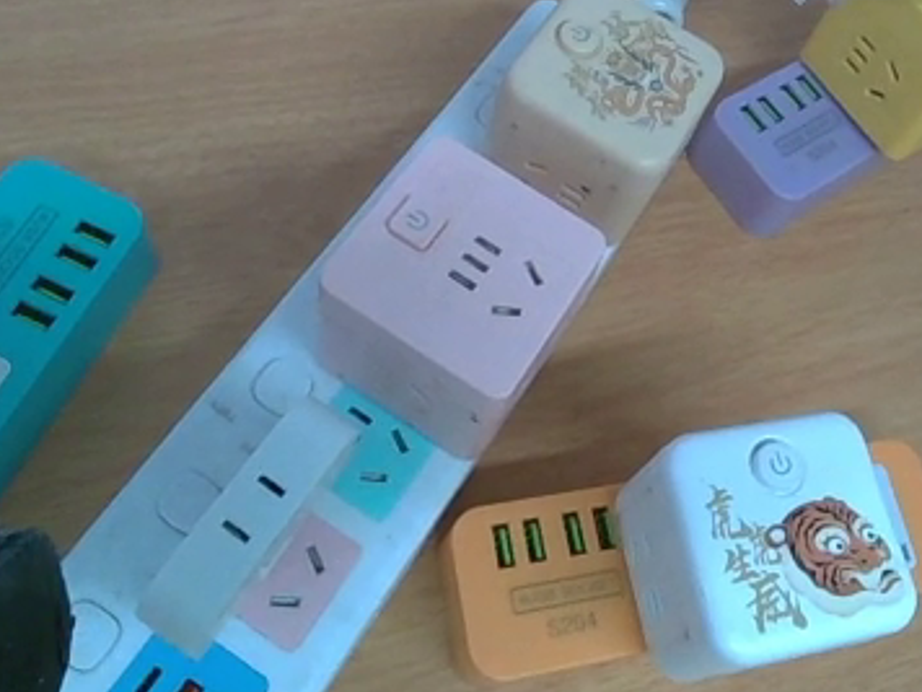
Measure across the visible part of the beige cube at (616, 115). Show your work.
Real size: about 5.5 cm
Edges: (522, 53), (676, 154)
Apparent size = sqrt((676 - 522)^2 + (154 - 53)^2) = 184 px
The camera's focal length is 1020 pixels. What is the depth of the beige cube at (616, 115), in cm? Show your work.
Depth = focal length * real size / apparent size = 1020 * 5.5 / 184 = 30.5 cm
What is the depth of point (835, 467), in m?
0.26
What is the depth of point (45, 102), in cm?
36.5
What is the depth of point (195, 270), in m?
0.35
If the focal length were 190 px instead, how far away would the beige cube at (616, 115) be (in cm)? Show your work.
Depth = focal length * real size / apparent size = 190 * 5.5 / 184 = 5.7 cm
